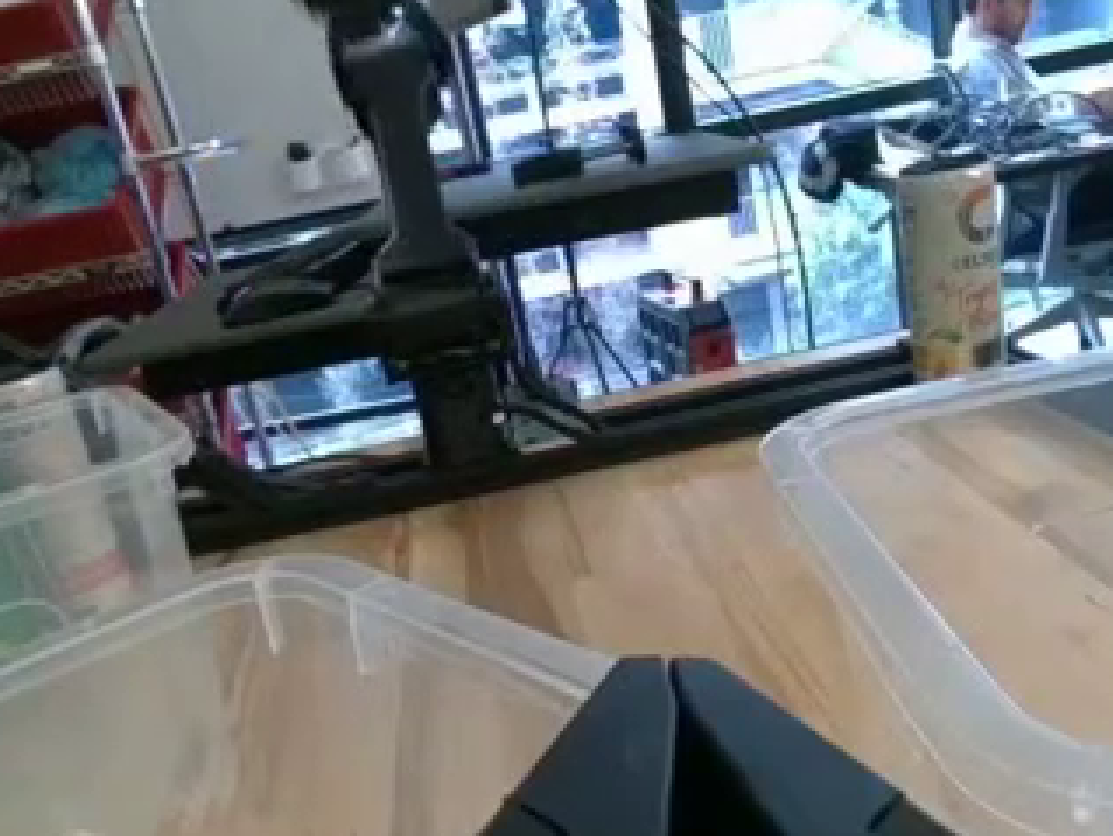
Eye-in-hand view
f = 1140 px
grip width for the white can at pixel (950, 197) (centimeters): 6
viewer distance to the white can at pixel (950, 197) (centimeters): 68
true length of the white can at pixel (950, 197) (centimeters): 12
